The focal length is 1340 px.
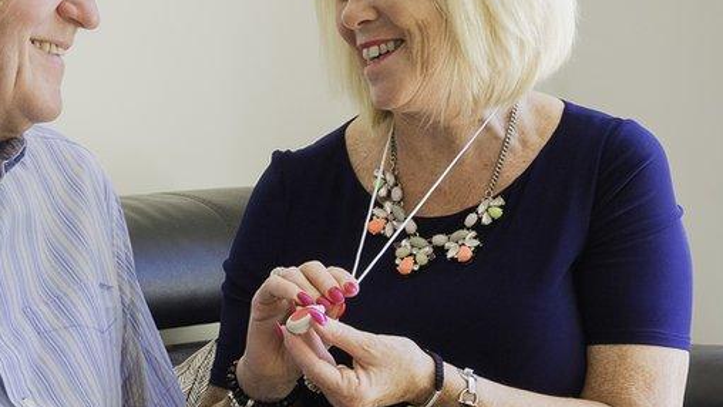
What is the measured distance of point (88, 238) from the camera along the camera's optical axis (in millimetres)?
1610

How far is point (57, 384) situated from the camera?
4.90ft

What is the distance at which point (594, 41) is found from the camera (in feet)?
8.76

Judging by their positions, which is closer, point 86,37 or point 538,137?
point 538,137

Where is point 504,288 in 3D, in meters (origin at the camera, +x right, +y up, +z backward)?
(0.17, -0.10, -1.62)

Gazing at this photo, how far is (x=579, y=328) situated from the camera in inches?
64.2

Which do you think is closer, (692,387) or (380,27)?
(380,27)

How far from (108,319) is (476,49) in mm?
557

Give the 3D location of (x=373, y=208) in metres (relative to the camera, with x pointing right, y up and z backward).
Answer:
(0.02, -0.01, -1.73)

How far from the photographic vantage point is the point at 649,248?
1598 millimetres

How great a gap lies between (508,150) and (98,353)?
22.5 inches

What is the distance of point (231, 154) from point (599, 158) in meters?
1.47

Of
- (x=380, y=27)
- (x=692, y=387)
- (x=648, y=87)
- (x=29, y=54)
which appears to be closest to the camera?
(x=29, y=54)

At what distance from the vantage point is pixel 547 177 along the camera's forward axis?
5.47 feet

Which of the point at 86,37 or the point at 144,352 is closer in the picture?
the point at 144,352

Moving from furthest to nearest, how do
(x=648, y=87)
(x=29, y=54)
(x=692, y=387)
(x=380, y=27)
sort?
(x=648, y=87) → (x=692, y=387) → (x=380, y=27) → (x=29, y=54)

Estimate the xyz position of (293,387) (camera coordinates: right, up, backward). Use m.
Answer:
(-0.08, -0.22, -1.63)

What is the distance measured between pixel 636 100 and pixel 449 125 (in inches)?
38.5

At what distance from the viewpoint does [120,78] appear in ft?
9.06

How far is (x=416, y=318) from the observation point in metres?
1.64

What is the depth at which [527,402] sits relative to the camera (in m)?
1.51

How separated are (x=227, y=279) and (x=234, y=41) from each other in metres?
1.31

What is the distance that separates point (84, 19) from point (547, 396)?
68cm
